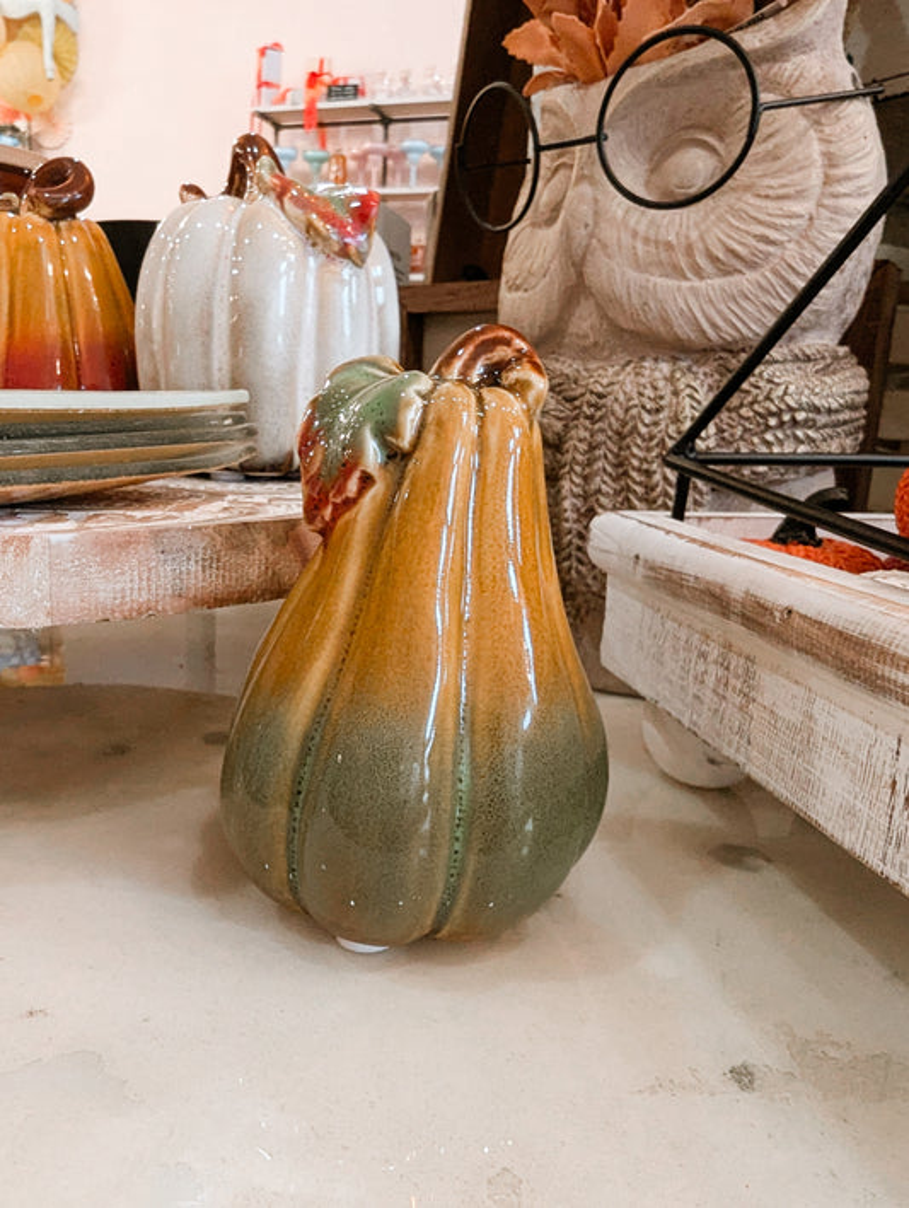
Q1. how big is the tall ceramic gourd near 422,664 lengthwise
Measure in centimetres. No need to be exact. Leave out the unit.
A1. 16

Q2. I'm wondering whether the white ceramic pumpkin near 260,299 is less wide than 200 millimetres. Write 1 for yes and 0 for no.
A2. 1

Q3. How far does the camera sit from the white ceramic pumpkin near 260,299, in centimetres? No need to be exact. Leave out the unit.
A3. 51

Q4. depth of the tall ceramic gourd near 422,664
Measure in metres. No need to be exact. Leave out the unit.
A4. 0.36

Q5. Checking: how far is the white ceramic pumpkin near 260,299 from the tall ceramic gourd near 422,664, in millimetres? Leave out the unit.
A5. 206

